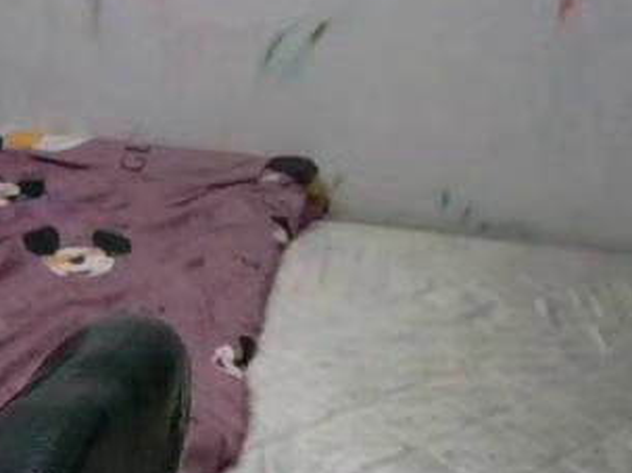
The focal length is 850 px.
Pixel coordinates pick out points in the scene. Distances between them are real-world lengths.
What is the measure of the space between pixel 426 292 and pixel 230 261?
0.270m

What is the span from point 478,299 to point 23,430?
1.120 meters

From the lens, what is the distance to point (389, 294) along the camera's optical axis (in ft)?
3.793

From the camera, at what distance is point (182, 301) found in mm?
1035

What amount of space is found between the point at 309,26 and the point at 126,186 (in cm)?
37.0

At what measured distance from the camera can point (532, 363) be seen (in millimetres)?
1000

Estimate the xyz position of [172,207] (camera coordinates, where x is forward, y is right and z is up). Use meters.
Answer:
(1.281, -0.207, 0.041)

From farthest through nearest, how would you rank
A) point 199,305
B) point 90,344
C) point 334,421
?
point 199,305
point 334,421
point 90,344

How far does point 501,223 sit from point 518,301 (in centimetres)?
26.7

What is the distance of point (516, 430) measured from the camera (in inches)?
33.85

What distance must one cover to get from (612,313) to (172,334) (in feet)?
3.729

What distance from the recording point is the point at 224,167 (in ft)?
4.503

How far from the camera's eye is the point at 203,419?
0.796 metres

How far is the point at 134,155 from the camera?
1386 millimetres

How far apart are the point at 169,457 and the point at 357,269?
113.2cm

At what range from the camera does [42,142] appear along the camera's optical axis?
1.401 meters

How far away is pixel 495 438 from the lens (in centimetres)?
84.5

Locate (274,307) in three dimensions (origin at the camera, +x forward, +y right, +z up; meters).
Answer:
(1.095, -0.052, -0.091)

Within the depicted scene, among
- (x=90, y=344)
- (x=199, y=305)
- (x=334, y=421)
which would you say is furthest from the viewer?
(x=199, y=305)

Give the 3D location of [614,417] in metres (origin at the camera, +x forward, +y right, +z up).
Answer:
(0.893, 0.325, -0.197)

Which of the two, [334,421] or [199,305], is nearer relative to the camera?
[334,421]

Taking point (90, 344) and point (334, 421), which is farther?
point (334, 421)
